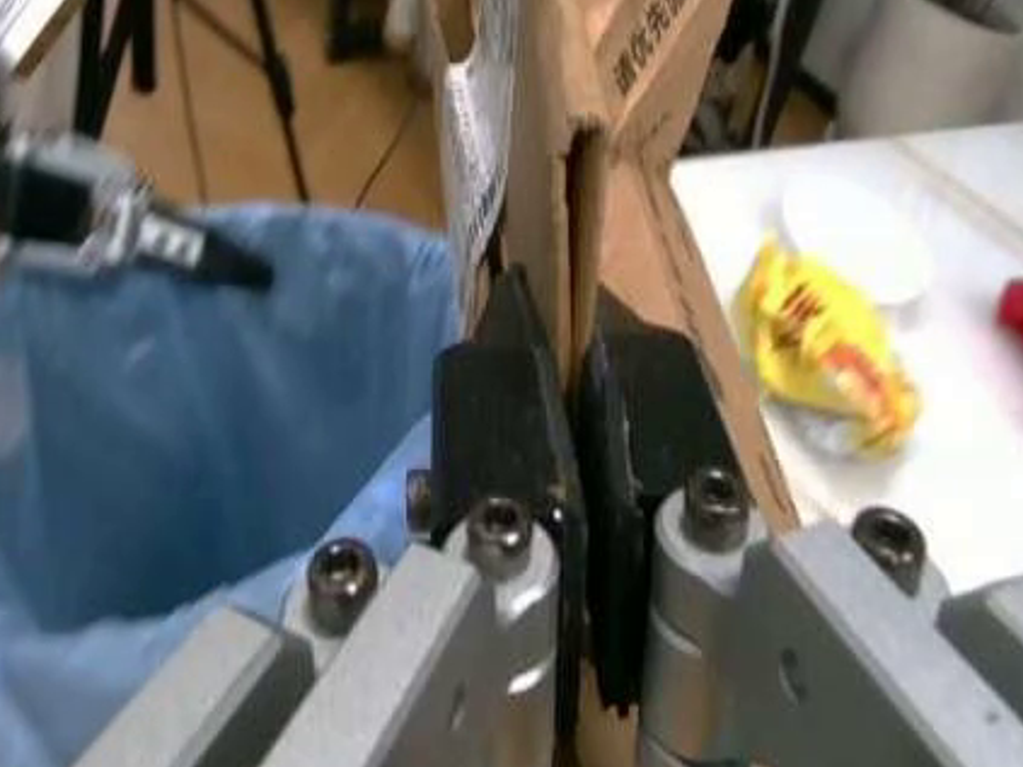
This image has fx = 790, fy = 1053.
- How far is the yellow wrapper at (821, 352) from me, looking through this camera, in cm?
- Roughly 39 centimetres from the viewpoint.
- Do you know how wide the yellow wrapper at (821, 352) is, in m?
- Just about 0.06 metres.
